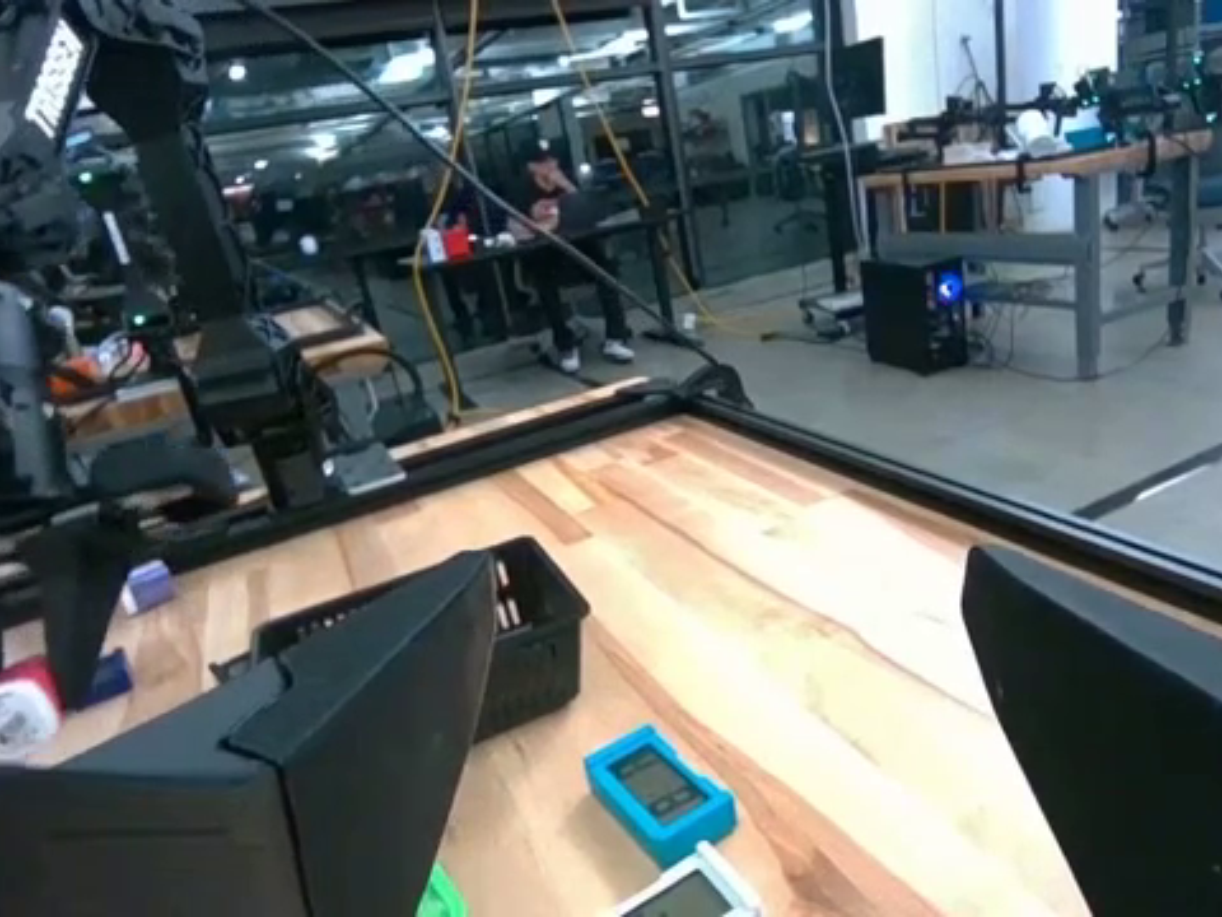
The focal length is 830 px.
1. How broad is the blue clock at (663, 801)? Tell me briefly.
The blue clock at (663, 801) measures 3.5 cm across.
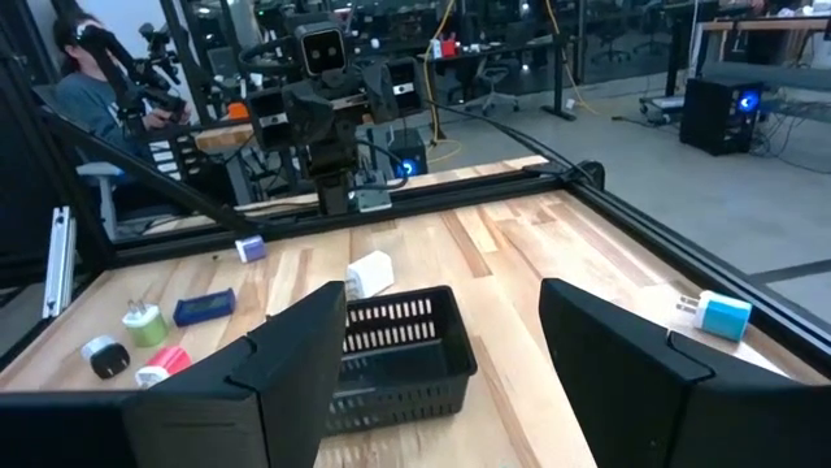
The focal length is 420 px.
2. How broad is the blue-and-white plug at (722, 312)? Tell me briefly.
The blue-and-white plug at (722, 312) measures 3.2 cm across.
